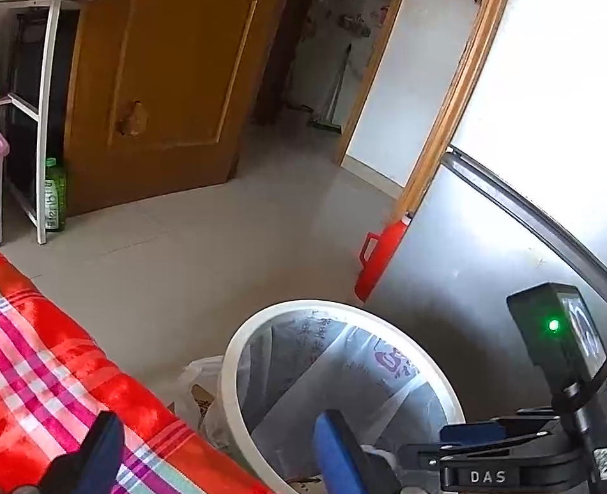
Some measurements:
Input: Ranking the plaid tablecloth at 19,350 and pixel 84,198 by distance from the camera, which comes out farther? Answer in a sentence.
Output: Measured from the camera, the farther of the plaid tablecloth at 19,350 and pixel 84,198 is pixel 84,198.
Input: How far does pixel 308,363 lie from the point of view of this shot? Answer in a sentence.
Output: In camera coordinates, pixel 308,363 has a depth of 420 millimetres.
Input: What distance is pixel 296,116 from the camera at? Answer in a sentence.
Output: The z-distance from the camera to pixel 296,116 is 3119 millimetres.
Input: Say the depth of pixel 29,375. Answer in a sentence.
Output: The camera sees pixel 29,375 at a depth of 163 millimetres.
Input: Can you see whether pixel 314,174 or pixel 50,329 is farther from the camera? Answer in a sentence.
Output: Depth comparison of pixel 314,174 and pixel 50,329: the farther is pixel 314,174.
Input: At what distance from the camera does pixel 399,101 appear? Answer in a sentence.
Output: The image puts pixel 399,101 at a depth of 2318 millimetres.
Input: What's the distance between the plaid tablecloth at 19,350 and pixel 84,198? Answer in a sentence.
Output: The direct distance between the plaid tablecloth at 19,350 and pixel 84,198 works out to 1110 millimetres.
